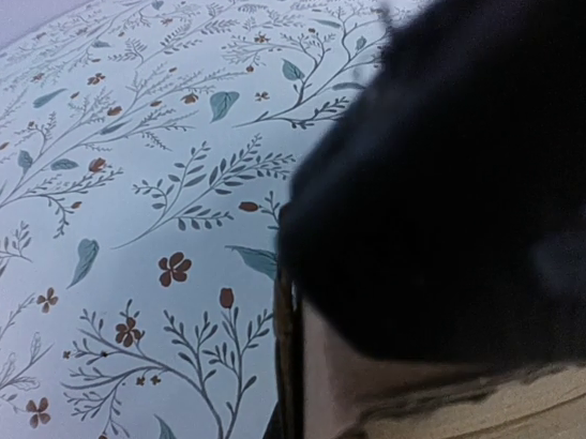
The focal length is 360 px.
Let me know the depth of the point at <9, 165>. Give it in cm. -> 20.3
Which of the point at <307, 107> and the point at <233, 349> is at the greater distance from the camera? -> point at <307, 107>
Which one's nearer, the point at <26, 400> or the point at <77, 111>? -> point at <26, 400>
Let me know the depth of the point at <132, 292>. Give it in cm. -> 15.3
